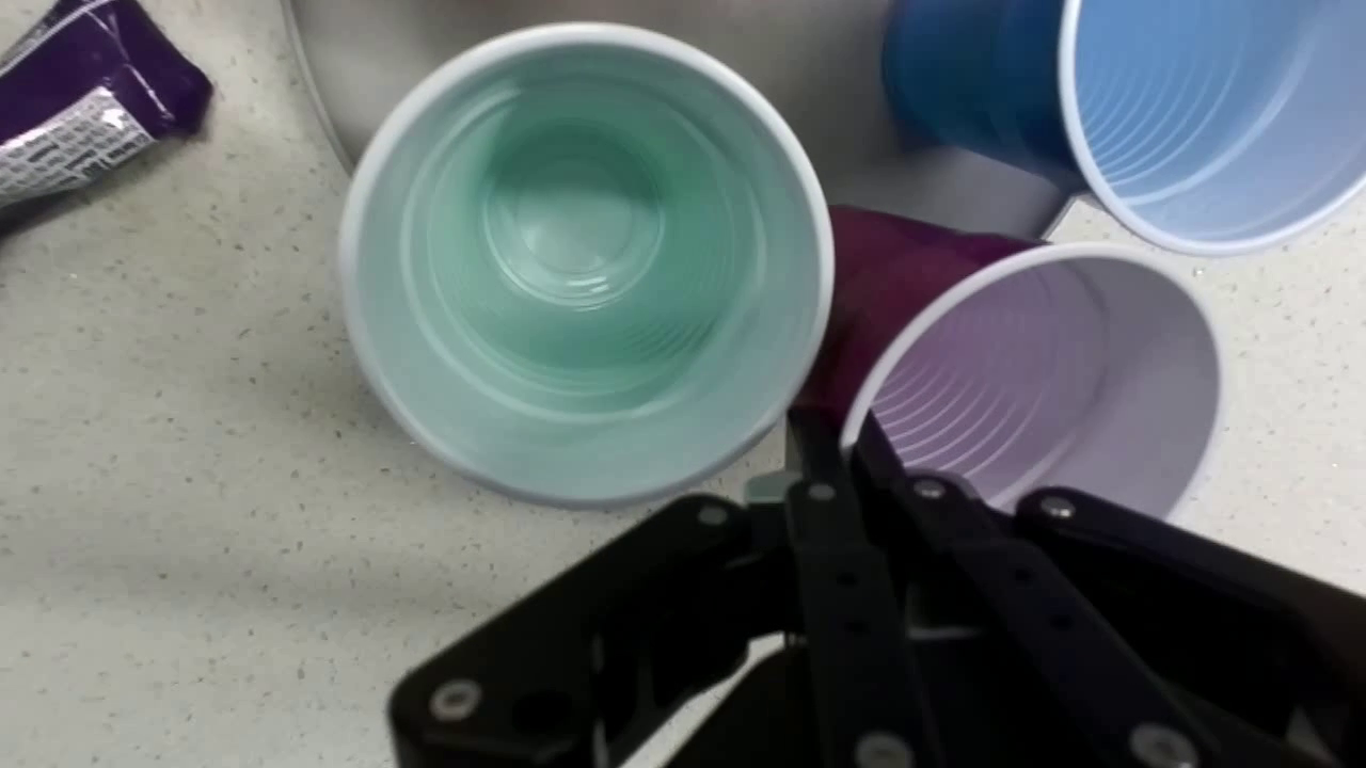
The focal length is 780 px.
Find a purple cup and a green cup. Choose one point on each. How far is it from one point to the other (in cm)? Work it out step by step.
Purple cup: at (1131, 367), depth ~ 18.4 cm
Green cup: at (582, 214), depth ~ 25.7 cm
Offset in the image plane ~ 14.9 cm
Depth offset = 25.7 - 18.4 = 7.3 cm
Total distance = sqrt(offset in the image plane**2 + depth offset**2) = sqrt(14.9**2 + 7.3**2) = 16.6 cm
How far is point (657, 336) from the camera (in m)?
0.22
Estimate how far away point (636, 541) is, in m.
0.11
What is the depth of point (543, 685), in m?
0.09
